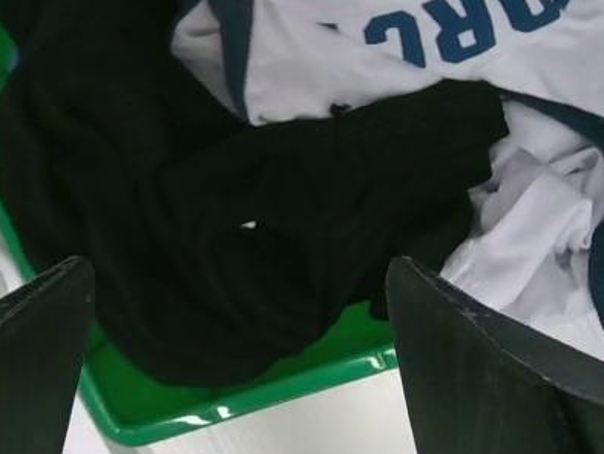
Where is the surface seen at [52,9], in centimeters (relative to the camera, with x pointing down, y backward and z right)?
(-8.5, -22.2, -9.7)

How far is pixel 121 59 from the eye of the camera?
20.1 cm

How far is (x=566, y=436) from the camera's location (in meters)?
0.07

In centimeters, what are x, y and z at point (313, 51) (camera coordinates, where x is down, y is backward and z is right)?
(-6.4, -21.6, 0.4)

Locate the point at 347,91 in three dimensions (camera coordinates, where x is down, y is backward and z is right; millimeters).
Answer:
(-51, -223, 17)

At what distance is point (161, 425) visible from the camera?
0.28 meters

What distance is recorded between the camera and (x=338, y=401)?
33.5 cm

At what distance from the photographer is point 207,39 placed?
229 millimetres

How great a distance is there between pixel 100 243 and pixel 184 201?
3.7 cm

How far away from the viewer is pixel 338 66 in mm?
219

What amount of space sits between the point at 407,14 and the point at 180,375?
17.4 centimetres

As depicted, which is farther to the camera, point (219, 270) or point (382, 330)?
point (382, 330)

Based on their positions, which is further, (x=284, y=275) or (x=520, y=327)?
(x=284, y=275)

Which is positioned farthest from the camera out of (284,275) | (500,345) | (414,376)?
(284,275)

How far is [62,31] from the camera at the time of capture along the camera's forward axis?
0.21m

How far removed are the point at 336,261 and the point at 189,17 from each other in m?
0.11

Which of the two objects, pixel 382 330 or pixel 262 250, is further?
pixel 382 330

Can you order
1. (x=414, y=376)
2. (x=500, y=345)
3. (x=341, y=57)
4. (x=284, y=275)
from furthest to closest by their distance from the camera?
(x=284, y=275) → (x=341, y=57) → (x=414, y=376) → (x=500, y=345)

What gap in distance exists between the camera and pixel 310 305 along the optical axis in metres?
0.25

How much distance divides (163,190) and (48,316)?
4.54 inches

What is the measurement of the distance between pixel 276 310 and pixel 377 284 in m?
0.05

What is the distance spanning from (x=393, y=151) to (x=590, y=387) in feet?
0.53

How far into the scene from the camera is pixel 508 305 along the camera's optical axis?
0.23 meters
